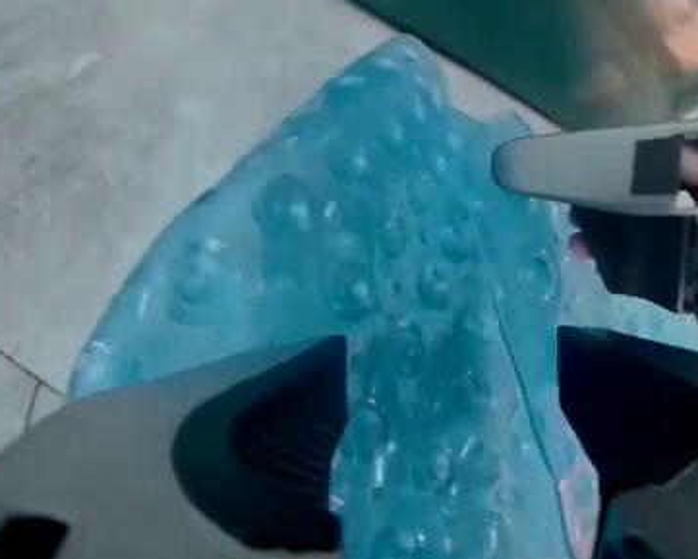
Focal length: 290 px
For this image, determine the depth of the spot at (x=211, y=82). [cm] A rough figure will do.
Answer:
It's roughly 17 cm from the lens.
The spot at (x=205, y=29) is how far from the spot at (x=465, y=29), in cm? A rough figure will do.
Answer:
roughly 29 cm
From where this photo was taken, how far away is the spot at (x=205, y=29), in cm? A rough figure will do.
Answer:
The spot at (x=205, y=29) sits about 18 cm away.
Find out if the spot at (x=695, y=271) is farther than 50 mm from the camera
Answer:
Yes.
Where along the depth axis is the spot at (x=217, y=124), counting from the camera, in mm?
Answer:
About 167 mm from the camera.
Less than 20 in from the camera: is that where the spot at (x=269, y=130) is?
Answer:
Yes.
